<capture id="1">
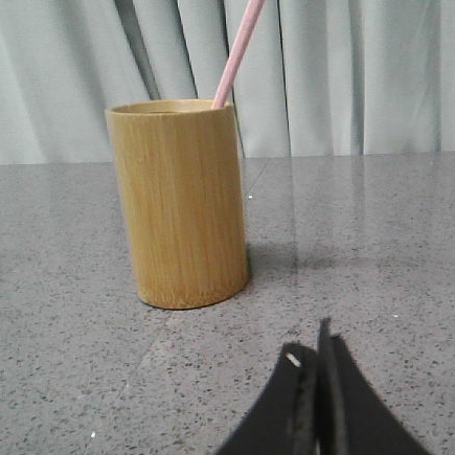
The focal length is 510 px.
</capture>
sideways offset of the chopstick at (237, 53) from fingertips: left: 0.05 metres
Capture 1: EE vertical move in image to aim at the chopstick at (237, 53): up
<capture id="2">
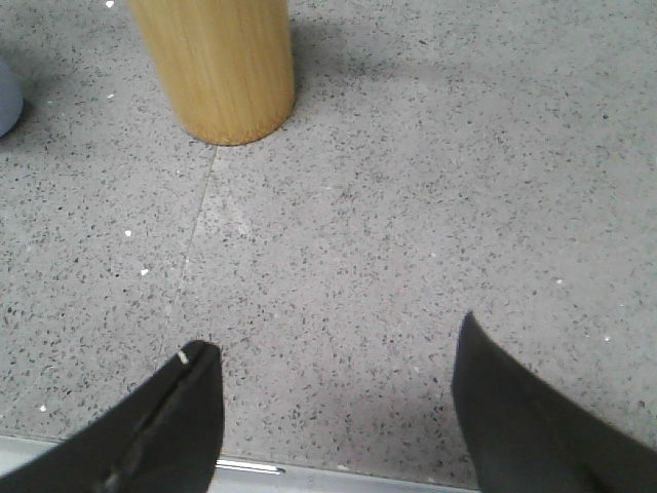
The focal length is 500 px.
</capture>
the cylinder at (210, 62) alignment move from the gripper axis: left: 0.06 metres, up: 0.06 metres
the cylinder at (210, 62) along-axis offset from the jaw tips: 0.18 metres
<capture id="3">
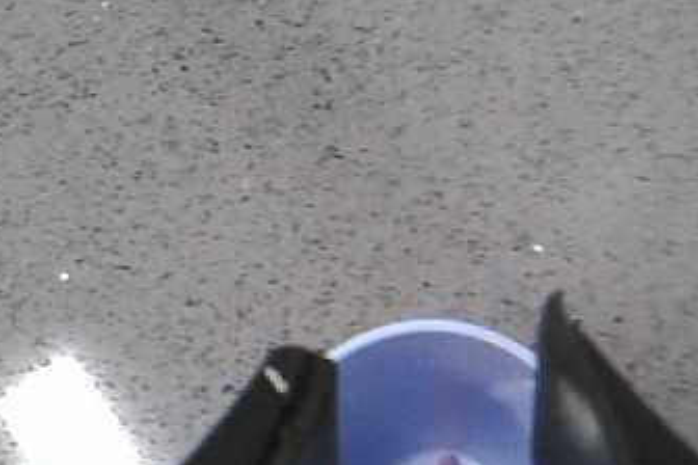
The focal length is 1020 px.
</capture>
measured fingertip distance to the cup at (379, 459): 0.20 metres
